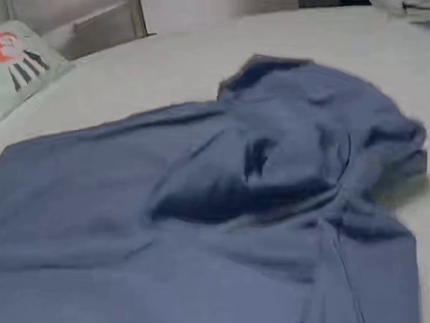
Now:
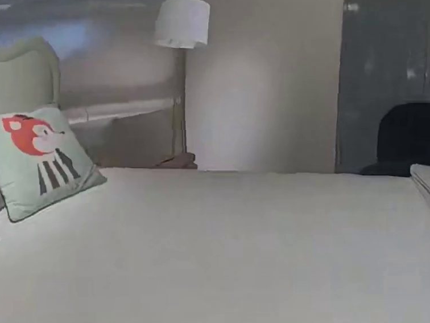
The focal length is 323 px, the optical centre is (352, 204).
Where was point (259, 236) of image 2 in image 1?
[224, 49]
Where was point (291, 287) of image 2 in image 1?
hidden
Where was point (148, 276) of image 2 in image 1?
[124, 93]
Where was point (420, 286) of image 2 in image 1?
[373, 52]
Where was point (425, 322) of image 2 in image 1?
[376, 67]
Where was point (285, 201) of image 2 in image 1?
[248, 31]
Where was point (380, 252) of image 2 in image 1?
[337, 40]
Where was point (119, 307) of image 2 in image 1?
[100, 116]
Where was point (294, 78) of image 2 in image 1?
out of view
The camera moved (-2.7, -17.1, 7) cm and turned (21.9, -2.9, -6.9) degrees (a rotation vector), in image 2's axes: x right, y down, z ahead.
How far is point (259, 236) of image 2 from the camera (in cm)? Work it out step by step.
Match in image 1: (224, 49)
Lens distortion: too large to triangulate
Estimated depth ~ 64.1 cm
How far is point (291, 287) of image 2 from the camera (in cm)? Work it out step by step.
Match in image 1: hidden, so can't triangulate
Estimated depth ~ 47.8 cm
